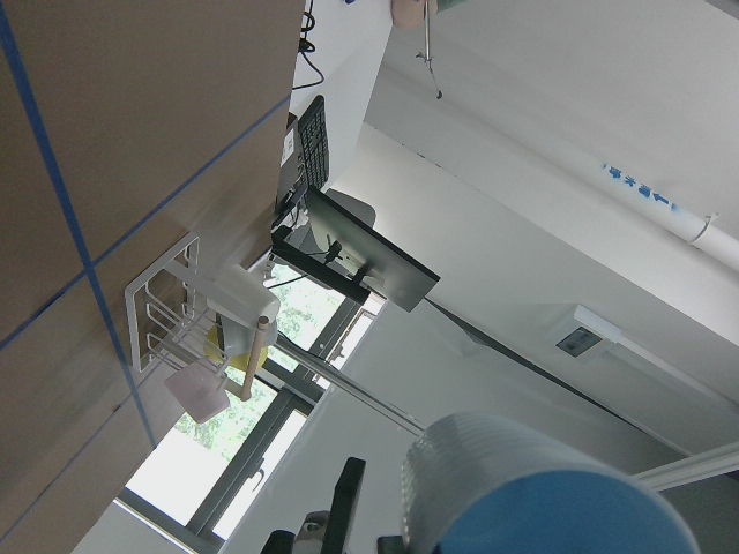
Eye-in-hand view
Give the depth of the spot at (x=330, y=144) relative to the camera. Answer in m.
1.53 m

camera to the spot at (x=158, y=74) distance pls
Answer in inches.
20 in

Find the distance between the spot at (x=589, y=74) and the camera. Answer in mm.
2481 mm

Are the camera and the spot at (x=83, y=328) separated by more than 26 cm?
yes

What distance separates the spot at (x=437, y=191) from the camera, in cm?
251 cm

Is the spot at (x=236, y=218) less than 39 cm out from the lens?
no

